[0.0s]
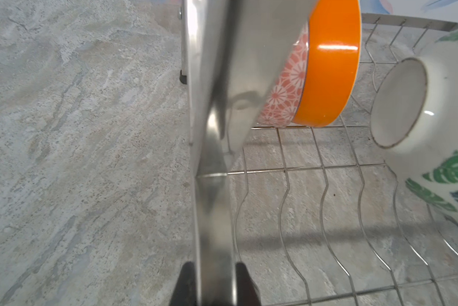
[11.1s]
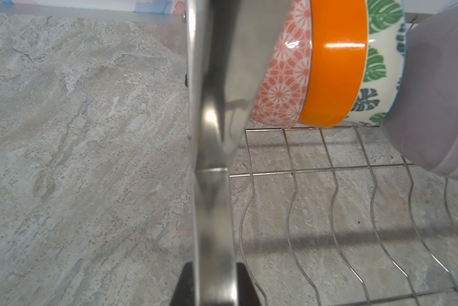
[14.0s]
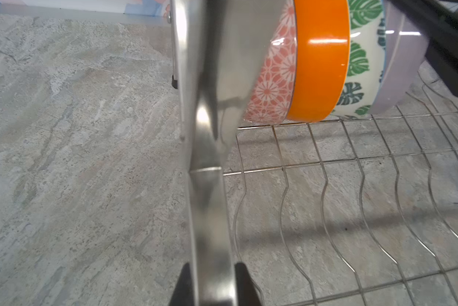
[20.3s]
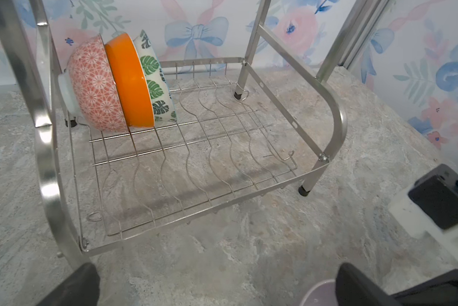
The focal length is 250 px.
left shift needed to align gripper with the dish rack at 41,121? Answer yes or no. yes
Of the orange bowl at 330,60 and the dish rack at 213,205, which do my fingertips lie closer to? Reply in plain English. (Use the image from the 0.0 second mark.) The dish rack, it's closer.
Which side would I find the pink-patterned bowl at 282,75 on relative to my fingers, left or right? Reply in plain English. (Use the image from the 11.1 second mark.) It's right for the pink-patterned bowl at 282,75.
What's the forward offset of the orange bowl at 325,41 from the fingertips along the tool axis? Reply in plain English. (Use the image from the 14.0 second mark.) The orange bowl at 325,41: 8.0 centimeters.
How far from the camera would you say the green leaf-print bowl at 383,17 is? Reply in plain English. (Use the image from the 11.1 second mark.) 13.4 centimeters from the camera.
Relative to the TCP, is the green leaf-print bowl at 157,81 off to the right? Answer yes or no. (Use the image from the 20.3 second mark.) no
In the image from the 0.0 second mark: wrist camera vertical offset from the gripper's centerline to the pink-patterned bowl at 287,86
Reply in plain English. 4.4 centimeters up.
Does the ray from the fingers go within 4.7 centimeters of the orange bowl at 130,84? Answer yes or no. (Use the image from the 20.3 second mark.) no
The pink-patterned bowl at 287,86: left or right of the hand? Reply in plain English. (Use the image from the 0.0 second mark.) Pretty sure it's right.
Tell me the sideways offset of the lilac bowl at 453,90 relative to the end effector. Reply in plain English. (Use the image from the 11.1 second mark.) Best guess: 13.3 centimeters to the right.
